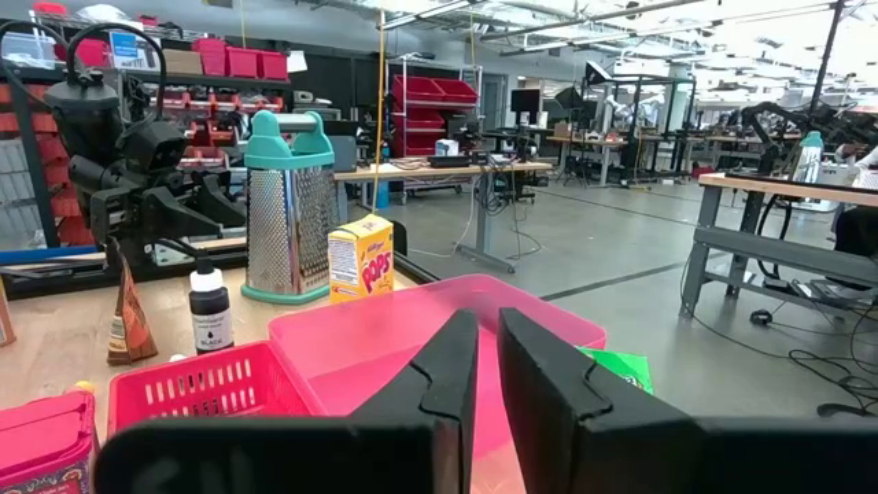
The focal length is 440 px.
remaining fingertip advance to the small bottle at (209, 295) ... 28 centimeters.
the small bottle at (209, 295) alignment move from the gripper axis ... Left 23 centimeters; down 13 centimeters.
